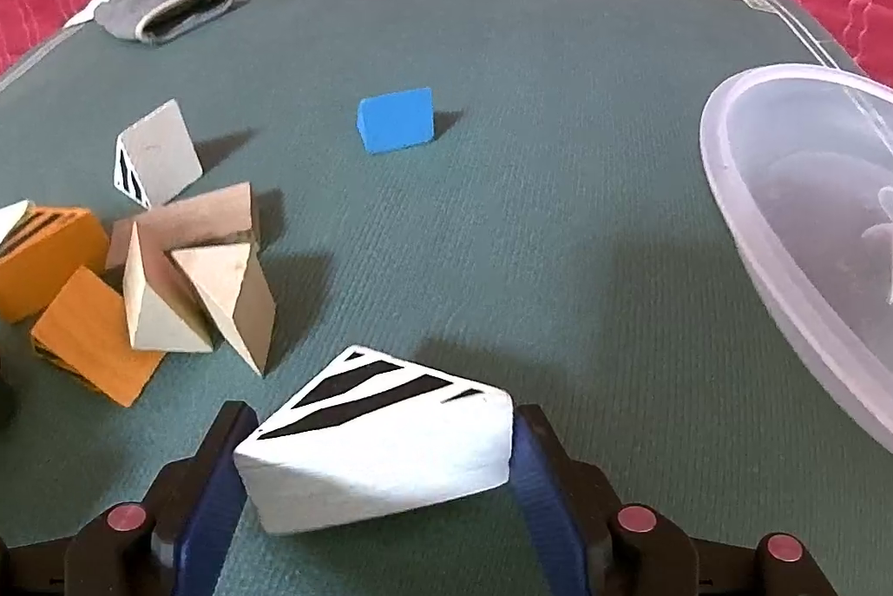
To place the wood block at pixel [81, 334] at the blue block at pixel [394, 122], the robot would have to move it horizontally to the right in the image.
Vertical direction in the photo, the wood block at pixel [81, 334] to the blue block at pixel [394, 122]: up.
